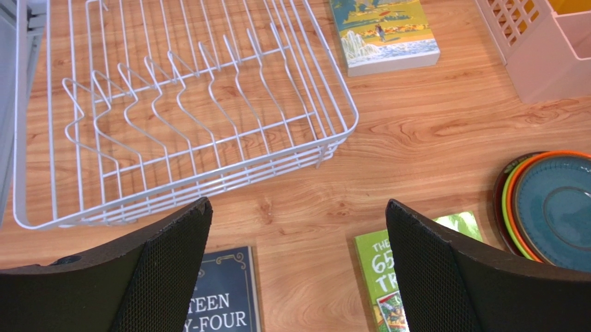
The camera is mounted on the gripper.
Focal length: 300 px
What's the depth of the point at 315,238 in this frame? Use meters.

Its depth is about 0.348 meters.

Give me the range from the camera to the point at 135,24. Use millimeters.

469 millimeters or so.

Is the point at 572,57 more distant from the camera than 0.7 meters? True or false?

False

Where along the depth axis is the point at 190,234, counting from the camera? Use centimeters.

The point at 190,234 sits about 11.9 centimeters away.

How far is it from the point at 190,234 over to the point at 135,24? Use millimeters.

483 millimeters or so.

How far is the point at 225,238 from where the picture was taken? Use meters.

The depth is 0.351 meters.

